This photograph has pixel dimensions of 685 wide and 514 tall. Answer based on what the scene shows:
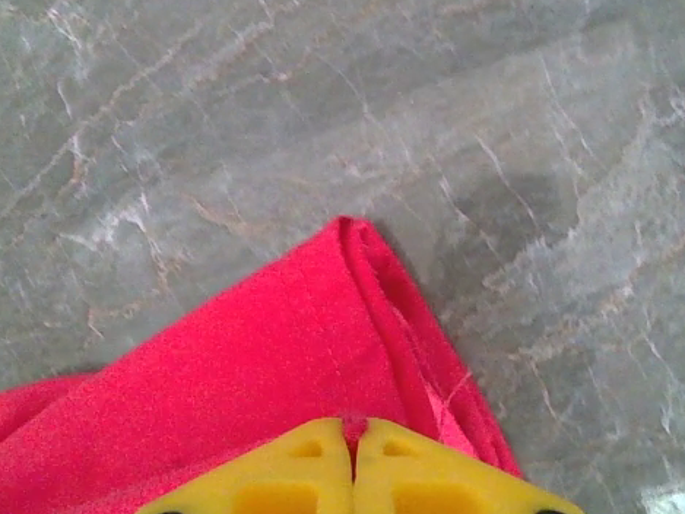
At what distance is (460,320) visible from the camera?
0.159m

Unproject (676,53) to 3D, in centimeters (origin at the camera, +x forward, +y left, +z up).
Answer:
(14.0, -8.5, 5.2)

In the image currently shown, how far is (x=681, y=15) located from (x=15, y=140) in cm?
20.7

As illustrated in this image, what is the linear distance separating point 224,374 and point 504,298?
0.277 feet

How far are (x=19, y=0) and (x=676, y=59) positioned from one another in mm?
205

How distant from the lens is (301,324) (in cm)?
16.7

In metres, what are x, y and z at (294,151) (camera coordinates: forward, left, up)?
(0.168, 0.014, 0.031)

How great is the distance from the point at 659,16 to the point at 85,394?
198 mm

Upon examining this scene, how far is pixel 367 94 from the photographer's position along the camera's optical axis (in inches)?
6.36

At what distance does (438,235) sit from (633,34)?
72 mm

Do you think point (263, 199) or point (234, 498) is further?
point (263, 199)

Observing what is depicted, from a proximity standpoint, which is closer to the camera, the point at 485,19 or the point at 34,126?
the point at 485,19

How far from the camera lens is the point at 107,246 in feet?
0.617

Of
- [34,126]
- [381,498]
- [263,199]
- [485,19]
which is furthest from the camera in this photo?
[34,126]

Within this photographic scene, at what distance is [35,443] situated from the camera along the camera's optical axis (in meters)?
0.186

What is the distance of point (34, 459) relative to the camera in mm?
186

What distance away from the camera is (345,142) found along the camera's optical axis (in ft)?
0.539

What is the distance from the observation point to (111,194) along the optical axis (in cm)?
18.6

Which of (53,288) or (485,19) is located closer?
(485,19)

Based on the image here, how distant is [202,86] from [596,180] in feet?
0.387

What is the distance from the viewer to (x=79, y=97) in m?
0.187

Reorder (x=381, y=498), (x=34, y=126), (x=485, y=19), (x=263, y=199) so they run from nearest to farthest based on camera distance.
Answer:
(x=381, y=498)
(x=485, y=19)
(x=263, y=199)
(x=34, y=126)

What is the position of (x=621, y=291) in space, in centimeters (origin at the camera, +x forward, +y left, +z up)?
(14.7, -7.3, -0.9)
